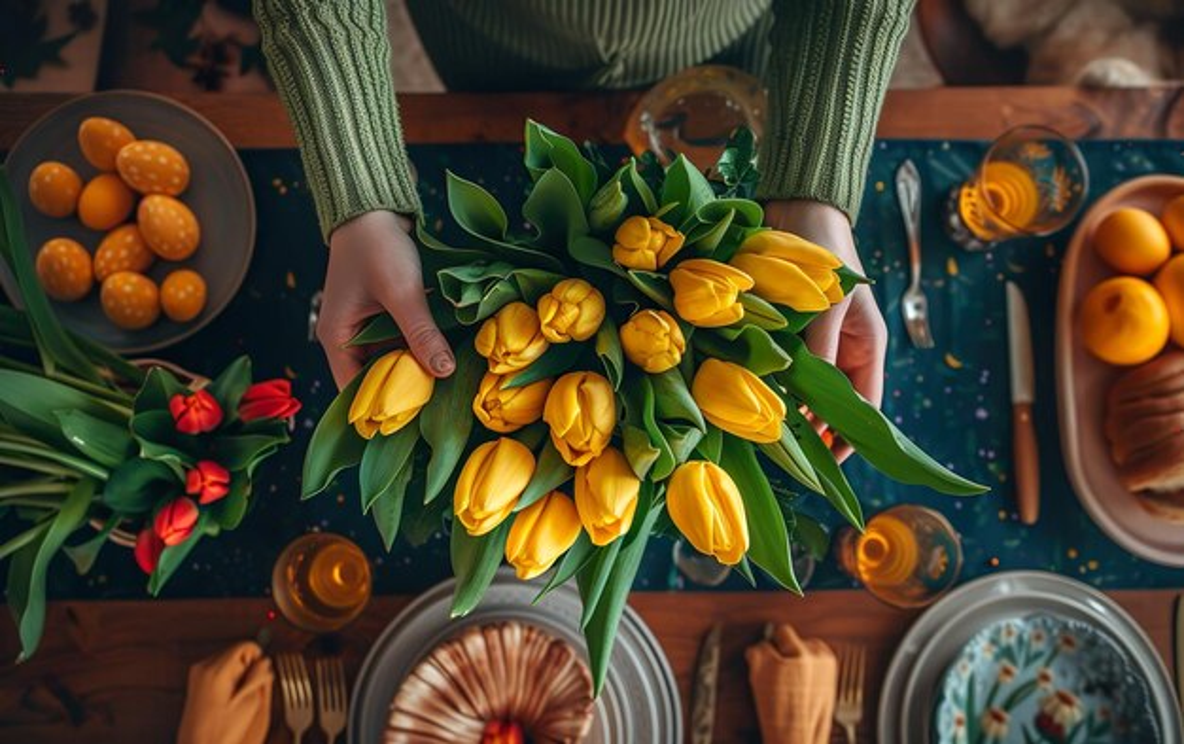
Tell me how far into the scene the yellow tulip bouquet at column 609, row 383 sits, measured from the camera.
[A] 109.9 centimeters [B] 55.3 centimeters [C] 27.9 centimeters
B

The drinking glass at column 1018, row 190 is how far from the camera?
[A] 87.2 centimeters [B] 42.3 centimeters
A

Depth reading at the yellow speckled egg at column 154, row 167?
[A] 340.8 centimeters [B] 167.9 centimeters [C] 691.6 centimeters [D] 82.8 centimeters
D

The orange fruit at column 1124, row 320 is how far from the camera?
[A] 82.4 centimeters [B] 44.2 centimeters
A

If you measured from the camera, would pixel column 899, row 336 or the green tulip leaf at column 865, row 425 be closer?
[A] the green tulip leaf at column 865, row 425 [B] pixel column 899, row 336
A

